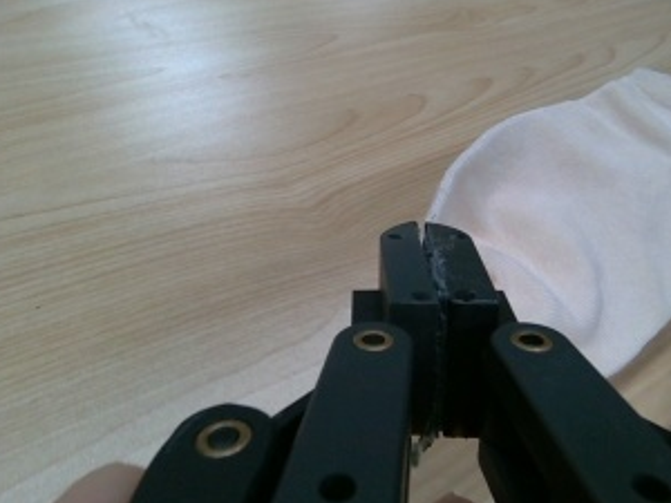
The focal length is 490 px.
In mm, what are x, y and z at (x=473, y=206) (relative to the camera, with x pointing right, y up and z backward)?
(47, 15, -163)

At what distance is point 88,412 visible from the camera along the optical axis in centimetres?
14.2

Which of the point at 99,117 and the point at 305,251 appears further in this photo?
the point at 99,117

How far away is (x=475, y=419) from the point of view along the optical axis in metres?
0.09

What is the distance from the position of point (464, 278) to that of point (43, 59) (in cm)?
22.7

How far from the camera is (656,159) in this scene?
7.32 inches

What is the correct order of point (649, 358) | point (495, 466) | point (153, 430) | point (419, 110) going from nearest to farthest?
1. point (495, 466)
2. point (153, 430)
3. point (649, 358)
4. point (419, 110)

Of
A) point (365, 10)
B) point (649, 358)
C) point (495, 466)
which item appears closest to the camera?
point (495, 466)

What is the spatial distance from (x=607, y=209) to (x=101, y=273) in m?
0.18

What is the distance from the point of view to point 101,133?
8.12 inches

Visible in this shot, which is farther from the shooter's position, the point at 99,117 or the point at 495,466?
the point at 99,117

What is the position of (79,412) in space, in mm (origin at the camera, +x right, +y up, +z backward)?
(-72, -46, -142)

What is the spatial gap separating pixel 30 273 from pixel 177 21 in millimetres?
162

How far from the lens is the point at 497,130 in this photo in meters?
0.17

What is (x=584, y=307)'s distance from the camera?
15.8 centimetres

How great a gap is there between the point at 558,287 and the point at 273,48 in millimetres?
191

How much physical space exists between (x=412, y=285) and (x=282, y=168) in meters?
0.13

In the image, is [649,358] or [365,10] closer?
[649,358]

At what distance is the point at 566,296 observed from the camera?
6.20 inches

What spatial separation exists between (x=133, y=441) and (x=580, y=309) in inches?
5.67

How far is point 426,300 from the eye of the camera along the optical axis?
0.08 metres

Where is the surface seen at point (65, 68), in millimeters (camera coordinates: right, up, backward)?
(-121, 83, -227)

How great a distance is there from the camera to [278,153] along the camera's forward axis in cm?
21.5
